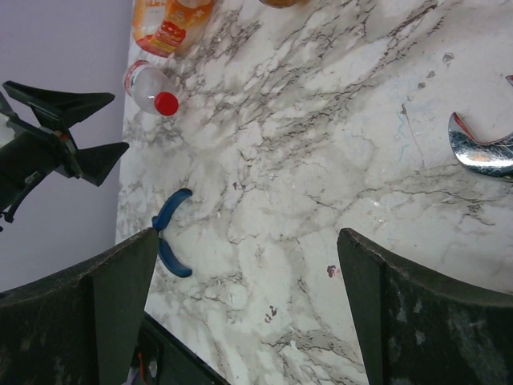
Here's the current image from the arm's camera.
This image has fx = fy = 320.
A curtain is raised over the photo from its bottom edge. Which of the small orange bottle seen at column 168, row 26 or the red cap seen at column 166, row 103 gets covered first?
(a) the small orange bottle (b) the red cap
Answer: (b)
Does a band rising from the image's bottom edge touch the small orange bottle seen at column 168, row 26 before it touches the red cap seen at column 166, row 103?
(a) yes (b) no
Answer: (b)
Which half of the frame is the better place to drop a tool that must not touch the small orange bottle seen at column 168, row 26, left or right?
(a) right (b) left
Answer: (a)
